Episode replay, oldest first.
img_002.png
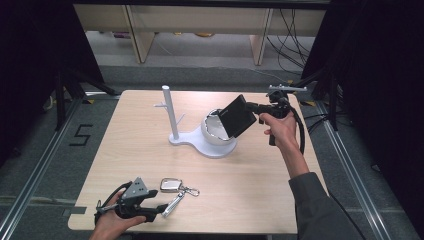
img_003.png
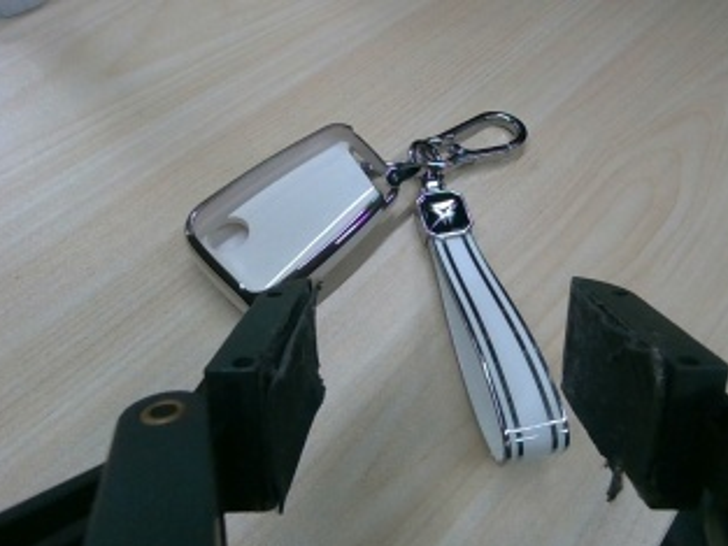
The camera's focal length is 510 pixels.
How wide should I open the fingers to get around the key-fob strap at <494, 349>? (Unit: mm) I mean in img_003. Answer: It's about 20 mm across.
